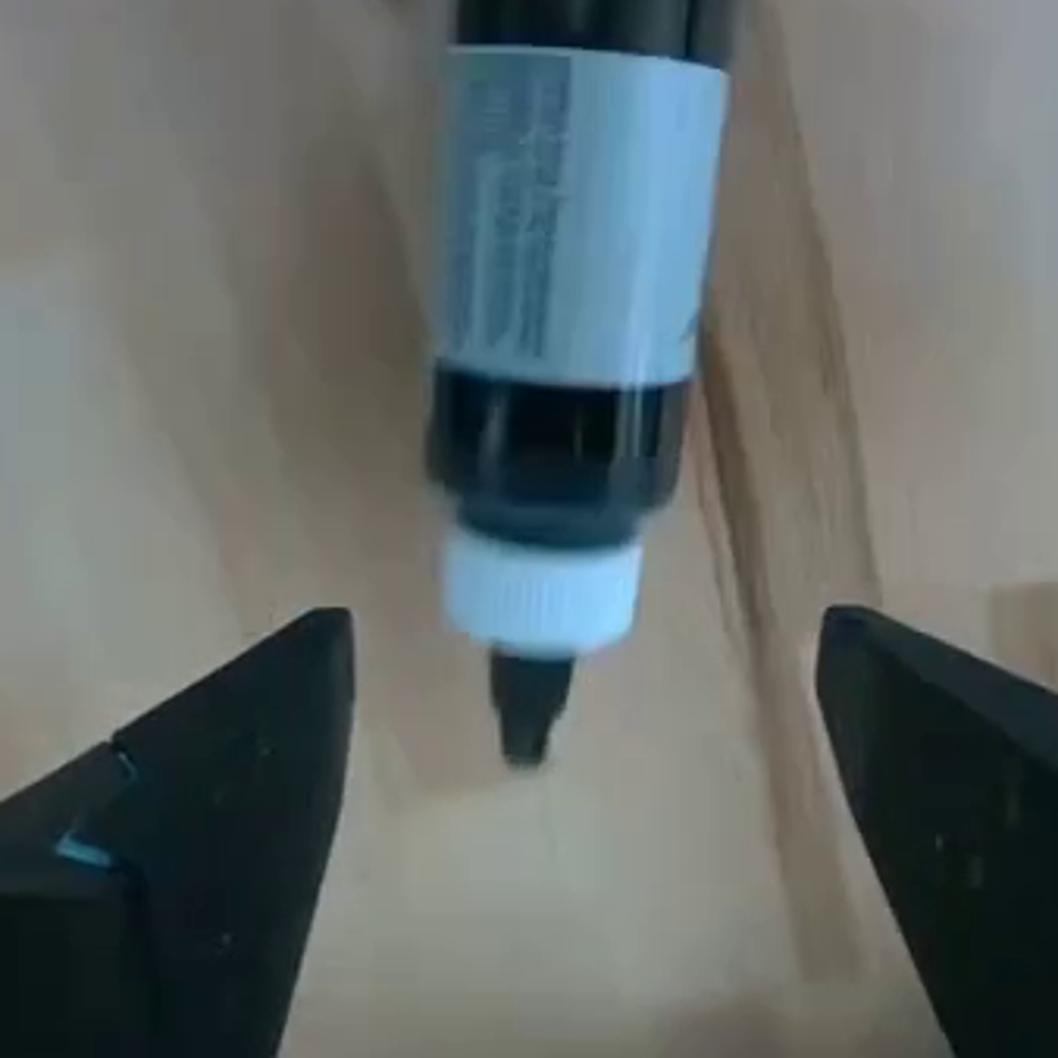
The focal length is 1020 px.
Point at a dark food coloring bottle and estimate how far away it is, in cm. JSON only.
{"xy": [586, 104], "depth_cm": 11.3}
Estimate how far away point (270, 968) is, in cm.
8.1
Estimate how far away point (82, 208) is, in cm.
14.6
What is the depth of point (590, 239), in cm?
11.7
